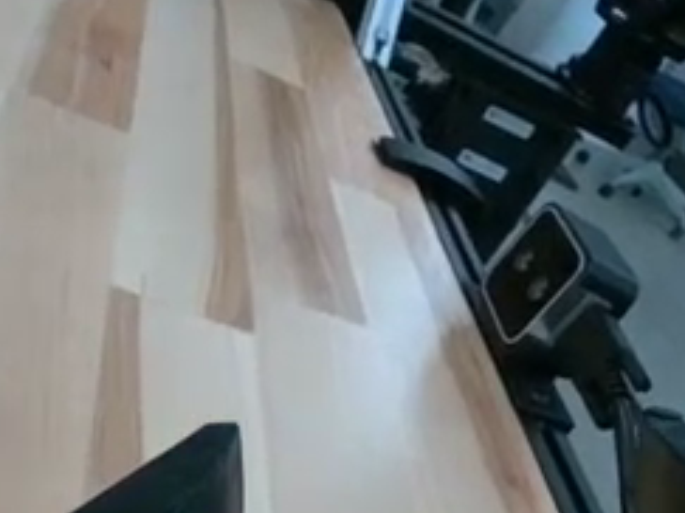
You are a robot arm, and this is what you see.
Q1. Which has the larger distance to the camera, the surface at (269, 100) or the surface at (387, 407)? Answer in a sentence.
A1. The surface at (269, 100) is the farther one.

Q2. From where this photo was taken, how far away is the surface at (582, 511)? No need to be exact. Answer in a sentence.
A2. It's about 28 cm away.

Q3. The surface at (263, 438) is how far from the camera? No need to be exact. Tell me briefly.
A3. Roughly 23 cm.

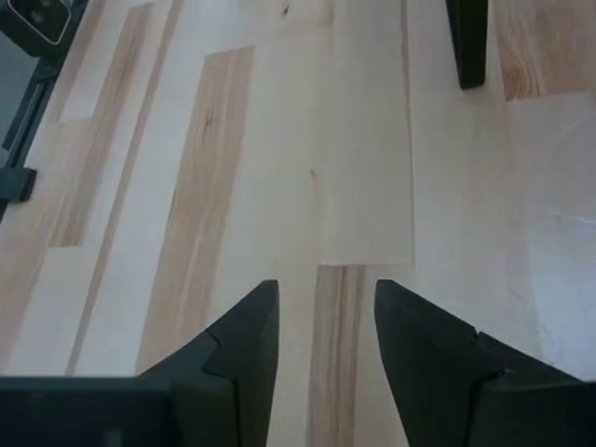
Q4. Which has the larger distance to the camera, the surface at (354, 278) or the surface at (302, 163)? Answer in a sentence.
A4. The surface at (302, 163) is the farther one.

Q5. From where this photo was taken, how far away is the surface at (349, 168)? No need to be exact. Answer in a sentence.
A5. It's about 20 cm away.

Q6. The surface at (299, 224) is how far from the camera? No need to be exact. Tell me briefly.
A6. Roughly 20 cm.

